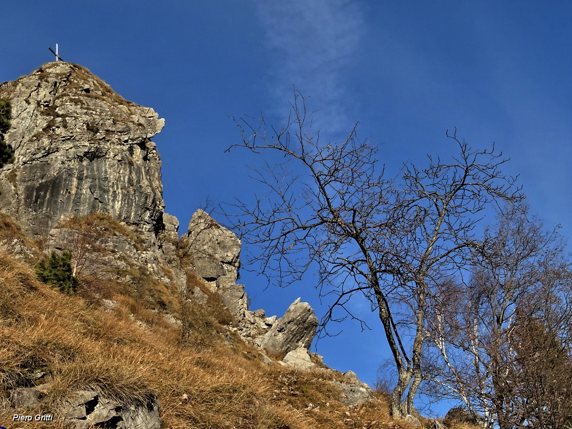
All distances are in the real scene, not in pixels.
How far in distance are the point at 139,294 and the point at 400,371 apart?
622 inches

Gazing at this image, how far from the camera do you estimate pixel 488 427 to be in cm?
1205

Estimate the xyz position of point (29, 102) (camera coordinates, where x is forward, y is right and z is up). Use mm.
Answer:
(30200, -17778, 7758)

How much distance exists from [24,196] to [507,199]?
1052 inches

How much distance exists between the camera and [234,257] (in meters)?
32.2

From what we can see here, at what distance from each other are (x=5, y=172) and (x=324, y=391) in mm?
25931

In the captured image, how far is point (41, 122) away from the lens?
29323mm

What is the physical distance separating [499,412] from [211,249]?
23.3 m

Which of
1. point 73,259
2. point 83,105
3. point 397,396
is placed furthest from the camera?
point 83,105

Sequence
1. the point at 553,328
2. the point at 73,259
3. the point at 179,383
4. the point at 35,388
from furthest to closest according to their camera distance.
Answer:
the point at 73,259 → the point at 553,328 → the point at 179,383 → the point at 35,388

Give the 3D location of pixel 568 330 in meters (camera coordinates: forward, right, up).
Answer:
(13.06, 8.78, -3.59)

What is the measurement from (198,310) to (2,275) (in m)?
17.8

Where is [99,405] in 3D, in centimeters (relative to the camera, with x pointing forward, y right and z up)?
(472, -205, -211)

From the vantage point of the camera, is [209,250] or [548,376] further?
[209,250]

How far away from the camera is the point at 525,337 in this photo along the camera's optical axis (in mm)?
11958

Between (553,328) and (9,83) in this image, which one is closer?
(553,328)

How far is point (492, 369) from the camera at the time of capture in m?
11.9

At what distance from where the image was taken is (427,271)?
8404 millimetres

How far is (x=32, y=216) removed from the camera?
1009 inches

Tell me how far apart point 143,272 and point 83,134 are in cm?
1122

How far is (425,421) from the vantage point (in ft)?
33.2

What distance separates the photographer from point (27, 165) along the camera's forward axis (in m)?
27.4

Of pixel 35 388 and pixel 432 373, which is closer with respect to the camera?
pixel 35 388
